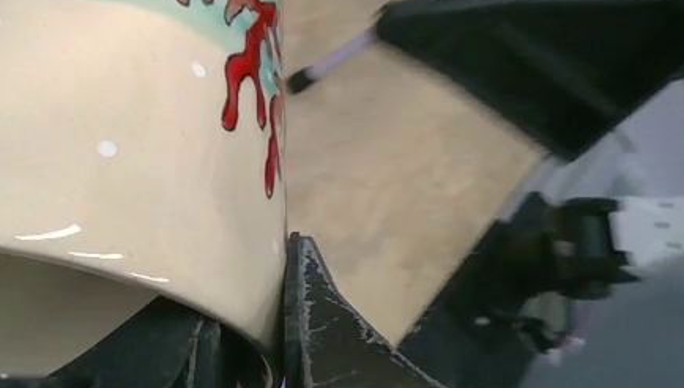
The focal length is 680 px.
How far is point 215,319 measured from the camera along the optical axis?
0.096 meters

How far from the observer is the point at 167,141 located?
10.0cm

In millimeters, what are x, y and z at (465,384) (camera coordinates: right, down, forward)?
(115, 177, 662)

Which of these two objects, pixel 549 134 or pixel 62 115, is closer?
pixel 62 115

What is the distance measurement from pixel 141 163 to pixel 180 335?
0.081 feet

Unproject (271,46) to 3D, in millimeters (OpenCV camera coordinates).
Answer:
(-14, -30, 136)

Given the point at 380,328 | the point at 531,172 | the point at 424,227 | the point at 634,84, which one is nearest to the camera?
the point at 634,84

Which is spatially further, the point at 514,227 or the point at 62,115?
the point at 514,227

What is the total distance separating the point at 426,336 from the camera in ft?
2.150

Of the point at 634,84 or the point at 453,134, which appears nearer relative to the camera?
the point at 634,84

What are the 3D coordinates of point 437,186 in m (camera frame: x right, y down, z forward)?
(0.098, -0.009, 0.717)

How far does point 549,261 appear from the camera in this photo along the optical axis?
0.662m

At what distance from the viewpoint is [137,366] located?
0.077 meters

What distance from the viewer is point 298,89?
2.082ft

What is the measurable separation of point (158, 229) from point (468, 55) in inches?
5.44

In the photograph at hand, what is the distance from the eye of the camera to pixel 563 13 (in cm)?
19.1

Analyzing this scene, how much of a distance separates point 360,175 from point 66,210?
0.580 meters

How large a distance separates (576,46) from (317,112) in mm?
464

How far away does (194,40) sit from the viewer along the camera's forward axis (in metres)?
0.114

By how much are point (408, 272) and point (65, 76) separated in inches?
23.13

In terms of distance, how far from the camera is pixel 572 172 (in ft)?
2.753

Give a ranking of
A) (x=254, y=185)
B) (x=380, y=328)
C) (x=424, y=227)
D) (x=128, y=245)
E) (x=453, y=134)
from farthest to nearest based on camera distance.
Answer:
(x=453, y=134) → (x=424, y=227) → (x=380, y=328) → (x=254, y=185) → (x=128, y=245)

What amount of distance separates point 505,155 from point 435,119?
0.104 metres
